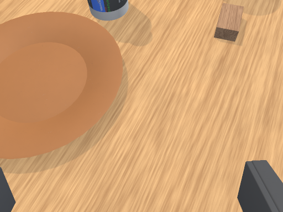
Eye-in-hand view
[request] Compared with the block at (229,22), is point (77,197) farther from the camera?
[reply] nope
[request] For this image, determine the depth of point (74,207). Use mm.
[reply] 237 millimetres
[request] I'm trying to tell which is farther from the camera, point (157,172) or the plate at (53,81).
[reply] the plate at (53,81)
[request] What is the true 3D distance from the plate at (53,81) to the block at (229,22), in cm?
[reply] 23.4 centimetres
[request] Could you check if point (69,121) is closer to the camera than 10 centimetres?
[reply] nope
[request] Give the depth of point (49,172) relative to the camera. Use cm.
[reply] 25.5 centimetres
